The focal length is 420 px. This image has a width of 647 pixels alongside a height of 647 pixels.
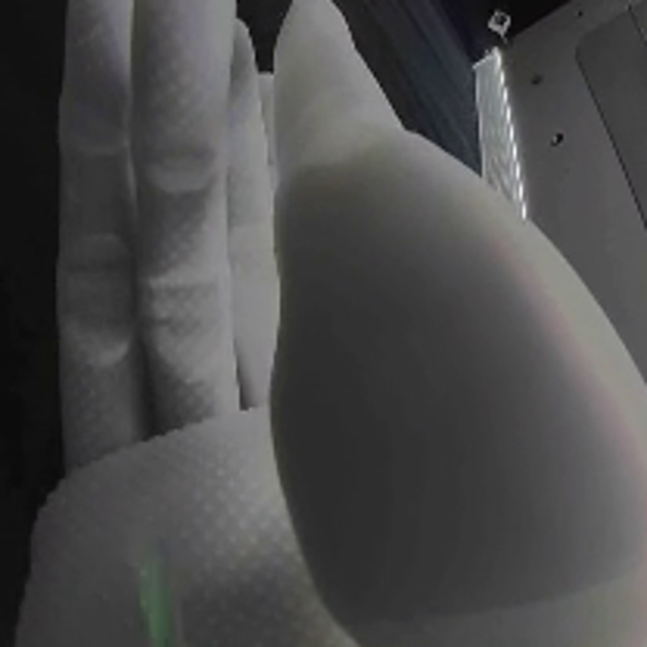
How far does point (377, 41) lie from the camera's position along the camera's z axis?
1453 millimetres

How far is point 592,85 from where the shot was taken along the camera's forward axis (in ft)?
5.622

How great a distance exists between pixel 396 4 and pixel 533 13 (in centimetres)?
127.0

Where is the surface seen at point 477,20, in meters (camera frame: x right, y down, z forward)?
(1.050, -1.635, 2.400)

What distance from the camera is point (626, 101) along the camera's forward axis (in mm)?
1523

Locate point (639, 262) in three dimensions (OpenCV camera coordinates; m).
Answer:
(1.166, -0.118, 1.282)

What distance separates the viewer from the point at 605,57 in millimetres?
1703

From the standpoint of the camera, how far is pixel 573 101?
1.780 meters

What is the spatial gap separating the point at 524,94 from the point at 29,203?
2.431m

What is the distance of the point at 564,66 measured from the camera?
1.920 metres

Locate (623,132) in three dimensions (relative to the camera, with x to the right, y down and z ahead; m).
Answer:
(1.360, -0.628, 1.491)

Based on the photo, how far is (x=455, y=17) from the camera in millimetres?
2437

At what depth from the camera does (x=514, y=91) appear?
2157mm

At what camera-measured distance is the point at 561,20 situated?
2064mm
